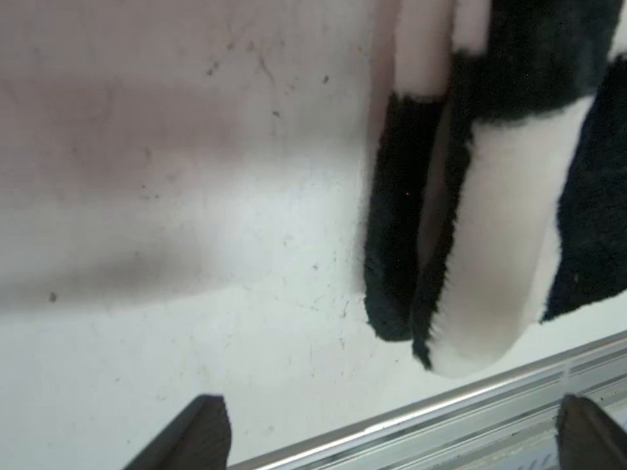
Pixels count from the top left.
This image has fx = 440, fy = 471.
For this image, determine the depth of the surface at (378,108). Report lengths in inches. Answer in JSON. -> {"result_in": 3.8}
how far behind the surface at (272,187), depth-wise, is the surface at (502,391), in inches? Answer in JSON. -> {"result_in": 4.0}
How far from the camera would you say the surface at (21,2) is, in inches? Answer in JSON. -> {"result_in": 2.9}
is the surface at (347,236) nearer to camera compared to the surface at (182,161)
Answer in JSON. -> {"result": false}
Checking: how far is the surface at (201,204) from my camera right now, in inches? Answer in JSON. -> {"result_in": 4.1}
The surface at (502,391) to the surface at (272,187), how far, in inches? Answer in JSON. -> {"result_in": 6.5}
